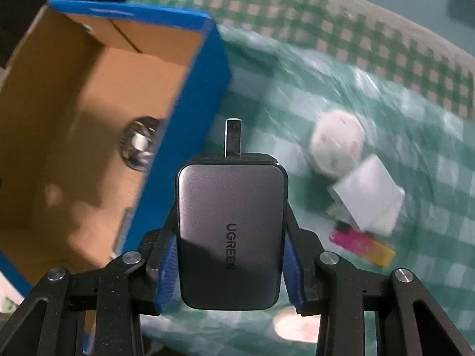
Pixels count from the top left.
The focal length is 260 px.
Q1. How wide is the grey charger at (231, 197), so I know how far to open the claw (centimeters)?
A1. roughly 3.9 centimeters

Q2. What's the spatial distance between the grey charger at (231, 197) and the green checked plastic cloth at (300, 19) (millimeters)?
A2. roughly 680 millimeters

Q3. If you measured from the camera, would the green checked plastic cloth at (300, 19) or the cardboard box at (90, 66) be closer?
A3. the cardboard box

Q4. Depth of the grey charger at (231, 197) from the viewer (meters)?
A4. roughly 0.089 meters

